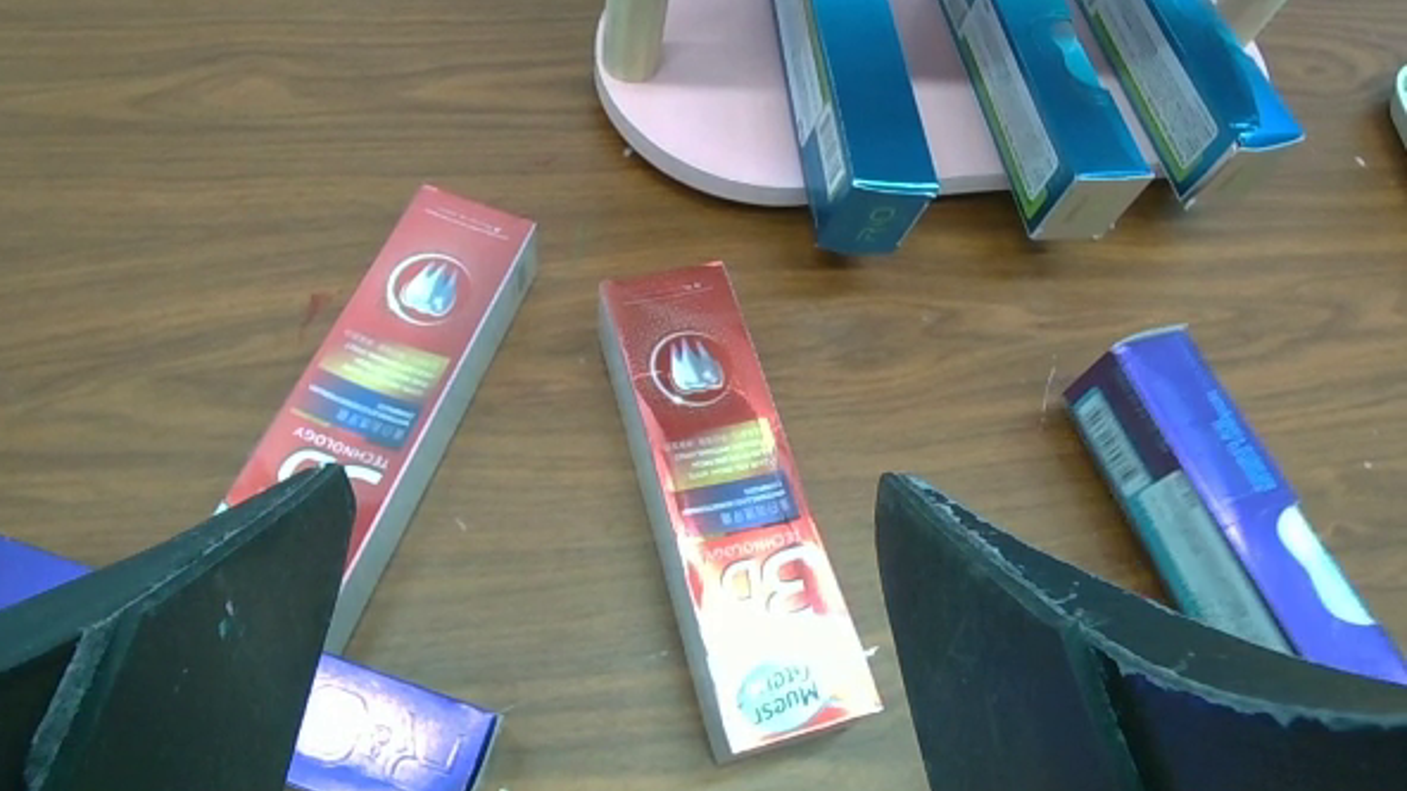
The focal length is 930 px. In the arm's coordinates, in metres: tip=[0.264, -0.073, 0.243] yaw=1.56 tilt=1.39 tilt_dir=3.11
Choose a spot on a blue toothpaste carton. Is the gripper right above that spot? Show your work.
Blue toothpaste carton: pixel (866, 160)
Going straight down, the gripper lands at: (577, 727)
Error right in the image ≈ 0.115 m
Error up in the image ≈ 0.219 m
Image right, in the arm's axes = (cos(yaw), sin(yaw)) = (cos(1.56), sin(1.56)) = (0.011, 1.000)
Image up, in the arm's axes = (-sin(yaw), cos(yaw)) = (-1.000, 0.011)
Move = error right × image right + error up × image up = 0.115 × (0.011, 1.000) + 0.219 × (-1.000, 0.011) = (-0.218, 0.117) m
New position = tip + move = (0.264, -0.073) + (-0.218, 0.117) = (0.046, 0.044) m
Distance to move = √((-0.218)² + 0.117²) = 0.247 m
Lined up (within 0.02 m)? 0.247 ≥ 0.02, so no
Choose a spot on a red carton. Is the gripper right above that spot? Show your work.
Red carton: pixel (766, 623)
Going straight down, the gripper lands at: (577, 727)
Error right in the image ≈ 0.066 m
Error up in the image ≈ 0.030 m
Image right, in the arm's axes = (cos(yaw), sin(yaw)) = (cos(1.56), sin(1.56)) = (0.011, 1.000)
Image up, in the arm's axes = (-sin(yaw), cos(yaw)) = (-1.000, 0.011)
Move = error right × image right + error up × image up = 0.066 × (0.011, 1.000) + 0.030 × (-1.000, 0.011) = (-0.029, 0.066) m
New position = tip + move = (0.264, -0.073) + (-0.029, 0.066) = (0.235, -0.007) m
Distance to move = √((-0.029)² + 0.066²) = 0.072 m
Lined up (within 0.02 m)? 0.072 ≥ 0.02, so no
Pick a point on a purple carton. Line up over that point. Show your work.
Purple carton: pixel (1213, 509)
Going straight down, the gripper lands at: (577, 727)
Error right in the image ≈ 0.241 m
Error up in the image ≈ 0.071 m
Image right, in the arm's axes = (cos(yaw), sin(yaw)) = (cos(1.56), sin(1.56)) = (0.011, 1.000)
Image up, in the arm's axes = (-sin(yaw), cos(yaw)) = (-1.000, 0.011)
Move = error right × image right + error up × image up = 0.241 × (0.011, 1.000) + 0.071 × (-1.000, 0.011) = (-0.068, 0.242) m
New position = tip + move = (0.264, -0.073) + (-0.068, 0.242) = (0.196, 0.169) m
Distance to move = √((-0.068)² + 0.242²) = 0.251 m
Lined up before the move (within 0.02 m)? 0.251 ≥ 0.02, so no
